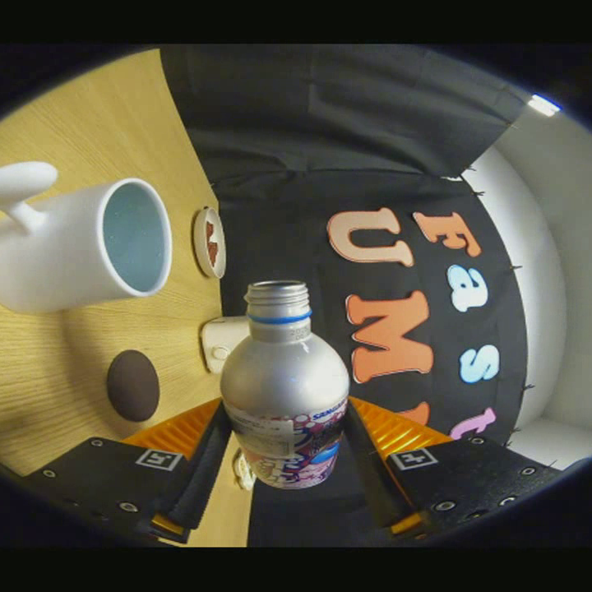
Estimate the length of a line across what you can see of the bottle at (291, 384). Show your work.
Real size ≈ 5.9 cm
Edges: (221, 377), (348, 391)
Apparent size = sqrt((348 - 221)^2 + (391 - 377)^2) = 128 px
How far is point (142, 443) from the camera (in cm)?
8.5
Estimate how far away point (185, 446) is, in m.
0.089
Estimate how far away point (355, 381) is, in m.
0.730
